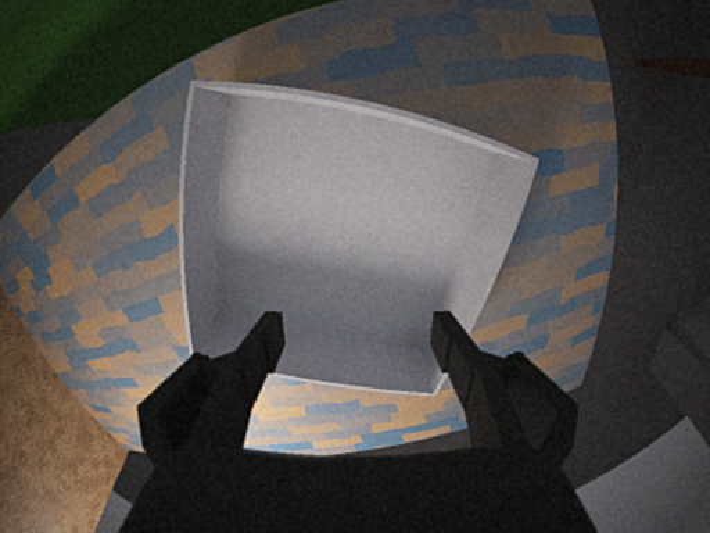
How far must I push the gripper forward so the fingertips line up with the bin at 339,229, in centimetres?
18.4
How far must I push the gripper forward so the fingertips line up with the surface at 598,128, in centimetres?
17.1
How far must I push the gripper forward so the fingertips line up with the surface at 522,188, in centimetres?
10.3
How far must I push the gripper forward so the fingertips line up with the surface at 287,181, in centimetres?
17.4
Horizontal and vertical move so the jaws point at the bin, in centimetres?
left 2.0, up 1.9
